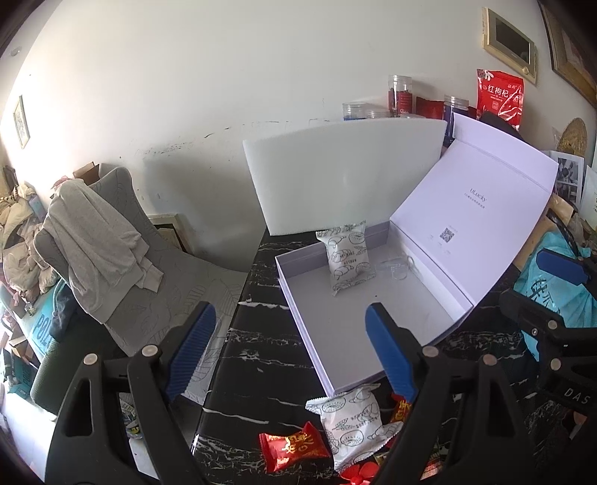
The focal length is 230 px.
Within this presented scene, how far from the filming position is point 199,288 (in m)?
0.756

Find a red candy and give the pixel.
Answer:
(293, 446)

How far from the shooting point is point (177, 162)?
2.198 feet

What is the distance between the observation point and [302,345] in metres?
0.298

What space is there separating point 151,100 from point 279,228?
602 mm

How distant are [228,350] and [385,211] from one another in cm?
38.1

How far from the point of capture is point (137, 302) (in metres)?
0.625

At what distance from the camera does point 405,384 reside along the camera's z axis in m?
0.062

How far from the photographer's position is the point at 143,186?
0.754 meters

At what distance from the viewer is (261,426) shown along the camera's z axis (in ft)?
0.689

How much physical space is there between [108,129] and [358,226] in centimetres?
94.9

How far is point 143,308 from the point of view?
0.626 metres

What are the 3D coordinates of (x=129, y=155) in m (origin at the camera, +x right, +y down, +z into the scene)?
(-0.617, -0.320, 0.670)

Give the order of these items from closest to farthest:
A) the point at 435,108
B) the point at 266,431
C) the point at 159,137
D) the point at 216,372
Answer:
the point at 266,431 → the point at 216,372 → the point at 435,108 → the point at 159,137

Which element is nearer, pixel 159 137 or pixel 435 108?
pixel 435 108

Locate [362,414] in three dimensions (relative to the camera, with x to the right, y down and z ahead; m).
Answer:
(0.071, 0.176, 0.173)

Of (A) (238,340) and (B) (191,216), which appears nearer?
(A) (238,340)

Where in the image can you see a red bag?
[498,97]

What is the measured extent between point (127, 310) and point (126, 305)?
0.055 feet

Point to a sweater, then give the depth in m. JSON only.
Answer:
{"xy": [101, 246], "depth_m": 0.535}

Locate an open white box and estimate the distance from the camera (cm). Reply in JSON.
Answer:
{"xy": [341, 329], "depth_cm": 30.4}

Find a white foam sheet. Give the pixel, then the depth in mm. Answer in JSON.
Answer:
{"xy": [347, 175], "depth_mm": 363}
